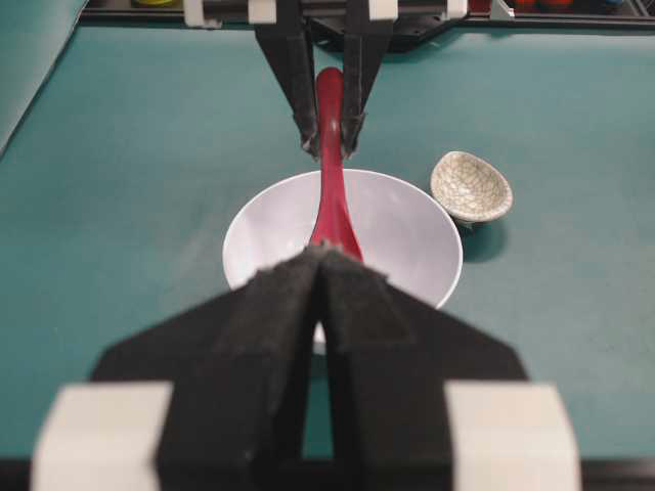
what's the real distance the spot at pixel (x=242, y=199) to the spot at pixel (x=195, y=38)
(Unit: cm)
24.2 centimeters
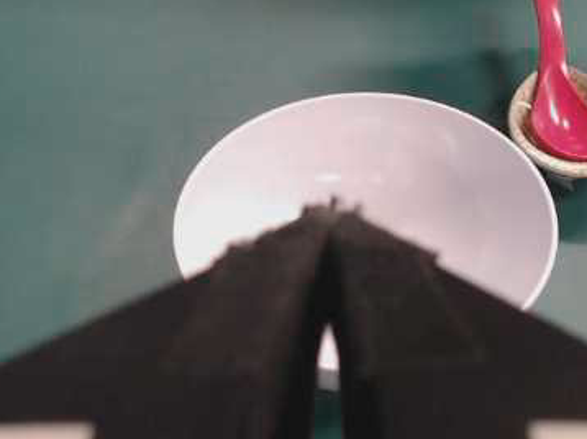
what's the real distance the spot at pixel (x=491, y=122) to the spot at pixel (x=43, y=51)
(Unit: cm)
23.1 centimeters
